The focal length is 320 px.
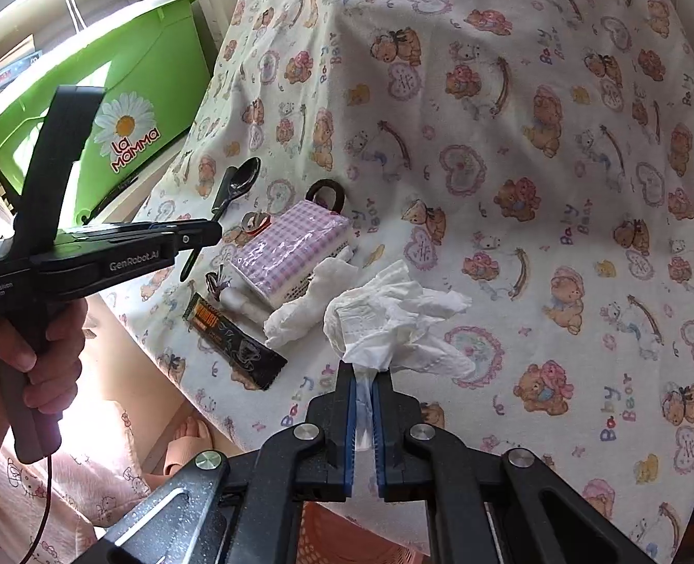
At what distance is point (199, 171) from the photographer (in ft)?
1.03

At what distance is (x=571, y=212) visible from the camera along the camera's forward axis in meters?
0.18

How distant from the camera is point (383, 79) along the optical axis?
0.623 ft

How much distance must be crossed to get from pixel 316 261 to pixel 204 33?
58.9 centimetres

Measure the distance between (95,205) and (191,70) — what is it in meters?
0.28

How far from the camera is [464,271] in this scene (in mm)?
189

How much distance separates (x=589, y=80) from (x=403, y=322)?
222mm

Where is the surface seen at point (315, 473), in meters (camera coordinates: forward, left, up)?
(0.065, 0.008, -0.045)

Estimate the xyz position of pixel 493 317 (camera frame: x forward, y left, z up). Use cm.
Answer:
(16.5, -8.2, -2.0)

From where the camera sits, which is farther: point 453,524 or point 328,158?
point 328,158

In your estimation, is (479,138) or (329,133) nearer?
(479,138)

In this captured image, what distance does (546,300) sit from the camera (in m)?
0.16

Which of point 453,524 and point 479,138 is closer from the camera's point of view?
point 453,524

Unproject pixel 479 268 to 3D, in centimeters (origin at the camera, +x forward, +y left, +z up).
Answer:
(18.8, -8.3, 0.9)

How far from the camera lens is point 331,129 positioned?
8.45 inches

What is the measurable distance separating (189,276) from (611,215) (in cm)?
33.6

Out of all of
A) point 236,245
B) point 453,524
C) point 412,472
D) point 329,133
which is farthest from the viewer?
point 236,245

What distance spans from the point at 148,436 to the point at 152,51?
73.4 centimetres

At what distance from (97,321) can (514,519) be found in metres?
0.56

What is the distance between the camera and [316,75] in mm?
213

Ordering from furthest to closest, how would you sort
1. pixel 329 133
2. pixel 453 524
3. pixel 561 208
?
pixel 329 133
pixel 561 208
pixel 453 524

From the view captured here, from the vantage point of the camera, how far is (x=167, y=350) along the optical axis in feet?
0.67

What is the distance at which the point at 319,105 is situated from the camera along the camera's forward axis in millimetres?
217
